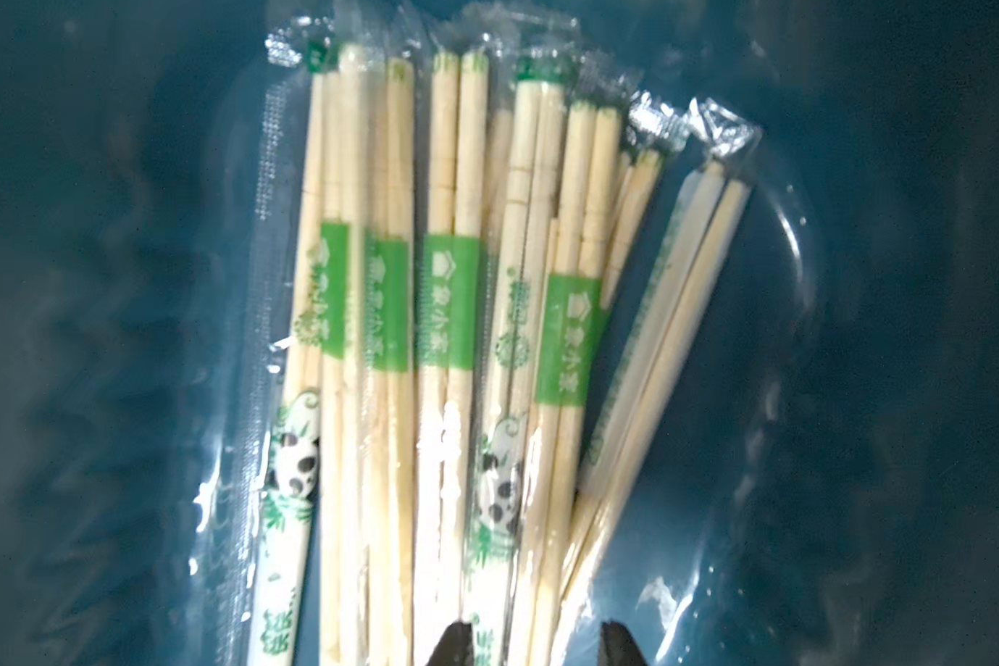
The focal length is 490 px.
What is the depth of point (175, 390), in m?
0.117
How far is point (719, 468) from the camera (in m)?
0.123
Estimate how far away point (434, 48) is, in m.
0.099
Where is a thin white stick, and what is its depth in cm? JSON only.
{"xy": [608, 507], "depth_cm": 12.1}
